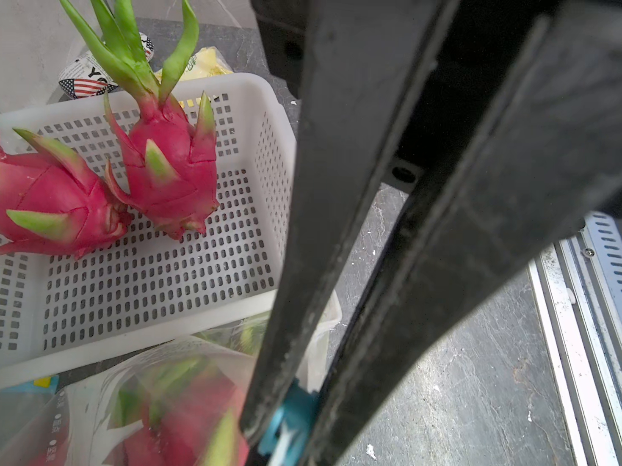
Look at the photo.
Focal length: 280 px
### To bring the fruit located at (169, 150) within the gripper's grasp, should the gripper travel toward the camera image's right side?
no

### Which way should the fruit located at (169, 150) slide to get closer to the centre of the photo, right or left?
right

